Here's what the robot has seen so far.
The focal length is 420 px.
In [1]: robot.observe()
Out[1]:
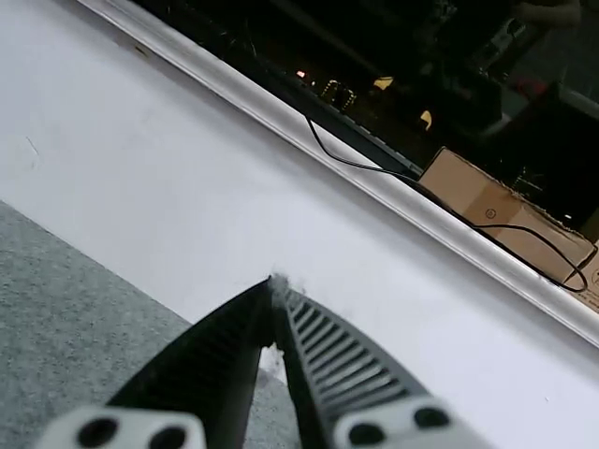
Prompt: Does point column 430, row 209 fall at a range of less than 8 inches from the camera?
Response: no

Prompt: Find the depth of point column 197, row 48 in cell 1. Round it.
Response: 18 inches from the camera.

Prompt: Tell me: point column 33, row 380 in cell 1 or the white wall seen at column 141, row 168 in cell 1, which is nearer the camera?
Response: Point column 33, row 380 in cell 1 is nearer the lens.

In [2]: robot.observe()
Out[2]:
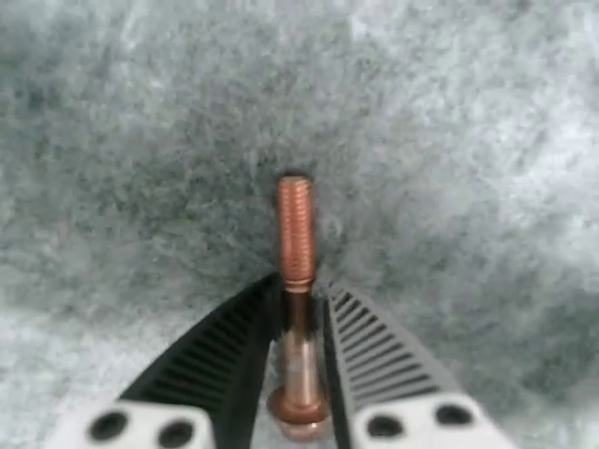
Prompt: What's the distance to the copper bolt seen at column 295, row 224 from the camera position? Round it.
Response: Depth: 4 inches.

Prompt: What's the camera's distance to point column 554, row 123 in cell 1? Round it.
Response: Depth: 21 inches.

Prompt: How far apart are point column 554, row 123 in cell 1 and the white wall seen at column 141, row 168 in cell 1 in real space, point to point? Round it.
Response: Estimated: 20 inches.

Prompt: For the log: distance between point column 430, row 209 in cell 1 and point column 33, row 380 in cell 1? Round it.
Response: Looks like 15 inches.

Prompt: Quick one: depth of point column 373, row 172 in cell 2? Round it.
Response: It's 4 inches away.

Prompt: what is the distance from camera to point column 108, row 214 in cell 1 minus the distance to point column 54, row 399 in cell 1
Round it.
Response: The gap is 8 inches.

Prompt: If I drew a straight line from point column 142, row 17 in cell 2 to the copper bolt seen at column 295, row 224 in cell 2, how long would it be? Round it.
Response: Roughly 2 inches.

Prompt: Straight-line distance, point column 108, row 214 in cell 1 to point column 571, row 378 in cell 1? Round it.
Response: The distance is about 23 inches.

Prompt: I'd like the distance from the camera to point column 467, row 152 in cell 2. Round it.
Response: The camera is 4 inches from point column 467, row 152 in cell 2.

